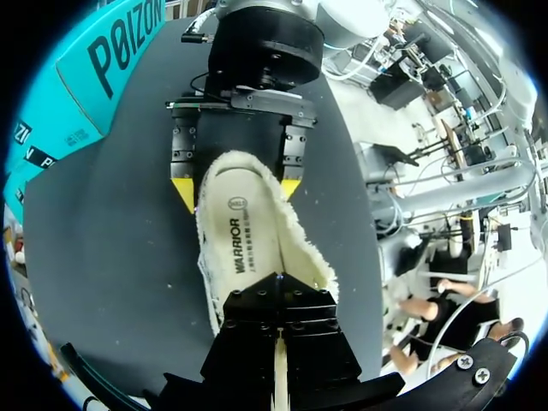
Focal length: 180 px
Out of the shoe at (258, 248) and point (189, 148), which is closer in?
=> point (189, 148)
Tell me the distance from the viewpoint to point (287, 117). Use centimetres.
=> 15.0
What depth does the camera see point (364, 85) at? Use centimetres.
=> 150.0
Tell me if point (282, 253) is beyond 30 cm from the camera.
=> no
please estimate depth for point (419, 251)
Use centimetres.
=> 74.6
